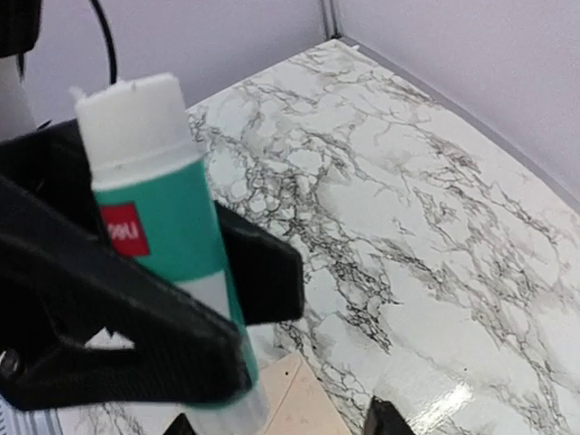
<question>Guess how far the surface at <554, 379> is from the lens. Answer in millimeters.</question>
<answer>316 millimeters</answer>
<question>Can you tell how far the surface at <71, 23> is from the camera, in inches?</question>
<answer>20.2 inches</answer>
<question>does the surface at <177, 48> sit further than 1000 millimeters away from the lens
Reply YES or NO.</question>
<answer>NO</answer>
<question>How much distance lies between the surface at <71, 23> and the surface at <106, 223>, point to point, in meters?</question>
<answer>0.645 meters</answer>
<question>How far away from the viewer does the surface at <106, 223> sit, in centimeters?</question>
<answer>5.9 centimeters</answer>
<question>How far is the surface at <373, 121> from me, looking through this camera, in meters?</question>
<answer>0.578 meters</answer>
